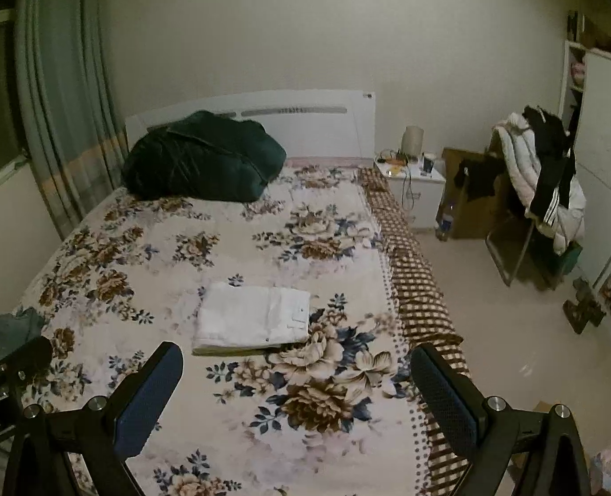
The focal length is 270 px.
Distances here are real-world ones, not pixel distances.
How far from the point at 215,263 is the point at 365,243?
54.2 centimetres

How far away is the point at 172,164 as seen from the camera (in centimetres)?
120.0

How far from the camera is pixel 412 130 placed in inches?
64.51

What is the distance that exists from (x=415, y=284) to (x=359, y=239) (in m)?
0.288

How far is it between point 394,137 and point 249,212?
1.178m

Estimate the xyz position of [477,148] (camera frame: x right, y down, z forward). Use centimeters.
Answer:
(133.2, -79.4, 171.6)

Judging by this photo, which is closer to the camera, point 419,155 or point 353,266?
point 353,266

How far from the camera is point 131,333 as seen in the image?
0.663 metres

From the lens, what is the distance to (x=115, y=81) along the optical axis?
131.9 cm

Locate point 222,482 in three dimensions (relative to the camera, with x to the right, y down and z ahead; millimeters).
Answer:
(-174, 496, 402)

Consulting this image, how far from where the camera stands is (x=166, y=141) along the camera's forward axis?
3.999 feet

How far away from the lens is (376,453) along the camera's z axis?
430mm

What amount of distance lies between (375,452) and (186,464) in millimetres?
417

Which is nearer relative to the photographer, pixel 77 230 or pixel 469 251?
pixel 77 230

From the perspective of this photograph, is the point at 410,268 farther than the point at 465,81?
No

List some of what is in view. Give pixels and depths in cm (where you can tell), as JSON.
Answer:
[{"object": "clothes-laden chair", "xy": [538, 195]}, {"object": "nightstand", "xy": [413, 185], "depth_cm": 158.4}]

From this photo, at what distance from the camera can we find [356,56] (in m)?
1.370

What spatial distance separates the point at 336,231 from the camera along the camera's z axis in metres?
1.060
